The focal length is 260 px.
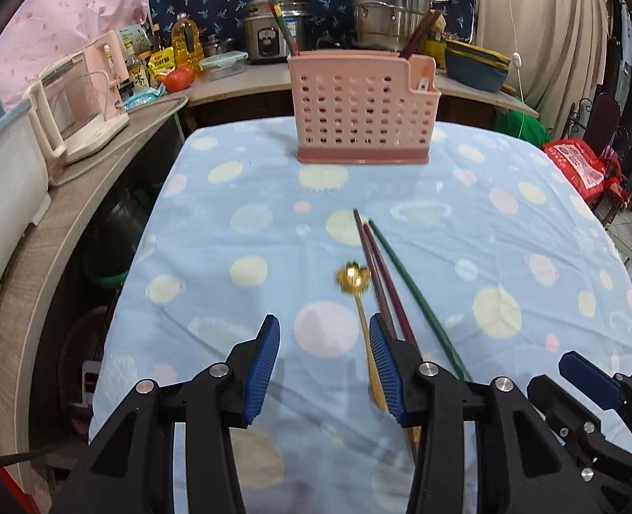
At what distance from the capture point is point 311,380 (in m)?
0.17

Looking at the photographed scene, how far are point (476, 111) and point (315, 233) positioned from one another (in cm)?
84.5

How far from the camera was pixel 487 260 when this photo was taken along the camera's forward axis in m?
0.22

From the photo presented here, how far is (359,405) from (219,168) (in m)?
0.34

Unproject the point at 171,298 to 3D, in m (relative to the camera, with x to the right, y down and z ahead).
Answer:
(-0.136, 0.040, 0.217)

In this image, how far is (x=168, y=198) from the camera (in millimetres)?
314

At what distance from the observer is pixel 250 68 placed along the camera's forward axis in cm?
70.0

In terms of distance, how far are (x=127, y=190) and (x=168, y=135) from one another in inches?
7.49

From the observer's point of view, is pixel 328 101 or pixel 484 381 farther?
pixel 328 101

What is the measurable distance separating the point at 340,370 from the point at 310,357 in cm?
2.4

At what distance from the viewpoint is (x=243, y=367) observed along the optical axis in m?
0.08

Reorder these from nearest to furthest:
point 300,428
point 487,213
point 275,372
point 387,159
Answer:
point 300,428 → point 275,372 → point 487,213 → point 387,159

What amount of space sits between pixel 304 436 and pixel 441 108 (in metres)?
0.91

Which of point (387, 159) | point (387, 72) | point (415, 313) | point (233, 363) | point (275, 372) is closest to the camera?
point (233, 363)

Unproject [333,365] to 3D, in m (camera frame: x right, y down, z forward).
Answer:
(0.012, 0.078, 0.176)

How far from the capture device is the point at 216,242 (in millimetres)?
257

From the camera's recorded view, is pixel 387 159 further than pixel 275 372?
Yes

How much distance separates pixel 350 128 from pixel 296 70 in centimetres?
10.0

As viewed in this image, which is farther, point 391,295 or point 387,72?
point 387,72

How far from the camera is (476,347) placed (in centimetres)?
17.2

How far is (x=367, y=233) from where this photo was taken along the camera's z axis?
252mm

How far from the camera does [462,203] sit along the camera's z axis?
0.27m

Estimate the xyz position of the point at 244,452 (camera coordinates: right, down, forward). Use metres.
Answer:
(-0.050, 0.134, 0.137)
